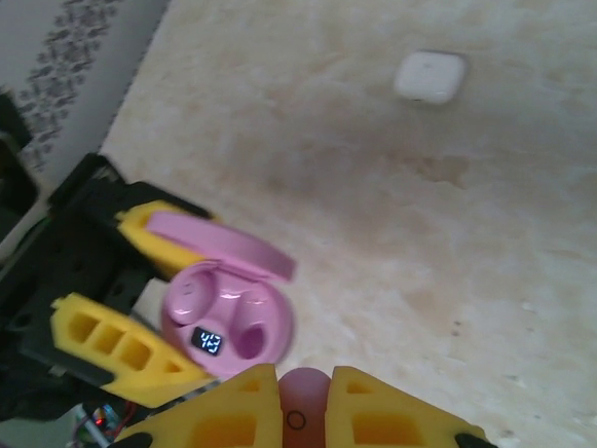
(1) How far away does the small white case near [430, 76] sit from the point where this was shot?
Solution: Roughly 0.358 metres
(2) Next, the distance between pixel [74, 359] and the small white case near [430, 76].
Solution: Roughly 0.341 metres
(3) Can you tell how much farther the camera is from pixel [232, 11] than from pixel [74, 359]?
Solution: Roughly 0.409 metres
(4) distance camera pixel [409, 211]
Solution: Roughly 0.357 metres
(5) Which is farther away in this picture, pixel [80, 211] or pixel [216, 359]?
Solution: Pixel [80, 211]
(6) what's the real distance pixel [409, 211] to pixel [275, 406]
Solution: Roughly 0.306 metres
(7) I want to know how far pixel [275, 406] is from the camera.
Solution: Roughly 0.072 metres
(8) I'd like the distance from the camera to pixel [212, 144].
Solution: Roughly 0.510 metres
